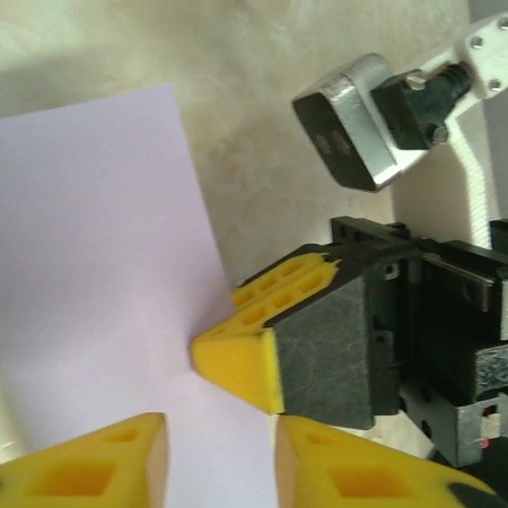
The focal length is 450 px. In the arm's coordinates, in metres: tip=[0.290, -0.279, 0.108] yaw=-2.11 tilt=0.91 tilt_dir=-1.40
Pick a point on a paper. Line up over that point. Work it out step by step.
Paper: at (66, 213)
Spot straight below the gripper: (63, 389)
Error right in the image: about -0.006 m
Error up in the image: about 0.057 m
Image right, in the arm's axes = (cos(yaw), sin(yaw)) = (cos(-2.11), sin(-2.11)) = (-0.513, -0.858)
Image up, in the arm's axes = (-sin(yaw), cos(yaw)) = (0.858, -0.513)
Move = error right * image right + error up * image up = -0.006 * (-0.513, -0.858) + 0.057 * (0.858, -0.513) = (0.052, -0.024) m
Goal = tip + move = (0.290, -0.279) + (0.052, -0.024) = (0.342, -0.303) m
Length of the move = sqrt(0.052^2 + (-0.024)^2) = 0.057 m
Already lined up (within 0.02 m)? 0.057 >= 0.02, so no
